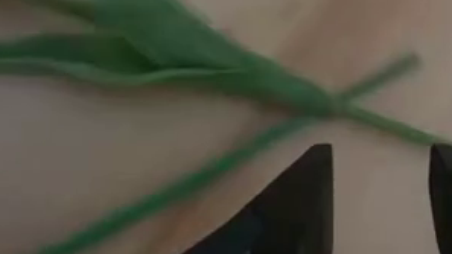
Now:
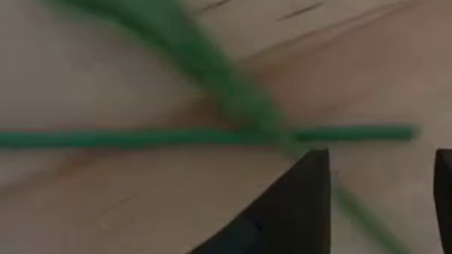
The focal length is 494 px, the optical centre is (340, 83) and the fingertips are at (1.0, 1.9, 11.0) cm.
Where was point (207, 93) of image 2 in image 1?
[260, 100]
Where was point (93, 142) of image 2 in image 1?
[189, 186]
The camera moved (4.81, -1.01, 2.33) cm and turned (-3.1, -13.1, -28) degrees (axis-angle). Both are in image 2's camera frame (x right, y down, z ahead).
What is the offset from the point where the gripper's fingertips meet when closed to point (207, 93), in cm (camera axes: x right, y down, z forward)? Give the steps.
In image 1: (260, 100)
Lens distortion: small
With the camera's turn undone = (260, 100) rotated by (3.1, 13.1, 28) degrees = (377, 62)
Disparity in x = 377 - 207 = 170 px
Pixels from centre = 377 - 340 = 37 px
Depth = (focal length * move right - pixels from centre * move ahead) / disparity = (494 * 4.81 - 37 * 2.33) / 170 = (2376.14 - 86.21) / 170 = 2289.93 / 170 = 13.5 cm
Right of the camera = (x - centre x) * depth / focal length = (207 - 340) * 13.5 / 494 = -3.6 cm
Down from the camera = (y - centre y) * depth / focal length = (93 - 83) * 13.5 / 494 = 0.3 cm
Offset = (right, down, depth) - fingertips = (-3.6, 0.3, 13.5) - (1.0, 1.9, 11.0) = (-4.6, -1.6, 2.5) cm
If I closed now, would that point be between the fingertips? no
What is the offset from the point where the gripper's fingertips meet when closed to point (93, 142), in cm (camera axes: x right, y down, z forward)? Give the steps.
In image 1: (189, 186)
Lens distortion: small
With the camera's turn undone = (189, 186) rotated by (3.1, 13.1, 28) degrees = (280, 103)
Disparity in x = 280 - 93 = 187 px
Pixels from centre = 280 - 340 = -60 px
Depth = (focal length * move right - pixels from centre * move ahead) / disparity = (494 * 4.81 - (-60) * 2.33) / 187 = (2376.14 - (-139.8)) / 187 = 2515.94 / 187 = 13.5 cm
Right of the camera = (x - centre x) * depth / focal length = (93 - 340) * 13.5 / 494 = -6.8 cm
Down from the camera = (y - centre y) * depth / focal length = (142 - 83) * 13.5 / 494 = 1.6 cm
Offset = (right, down, depth) - fingertips = (-6.8, 1.6, 13.5) - (1.0, 1.9, 11.0) = (-7.8, -0.3, 2.5) cm
If I closed now, would that point be between the fingertips? no
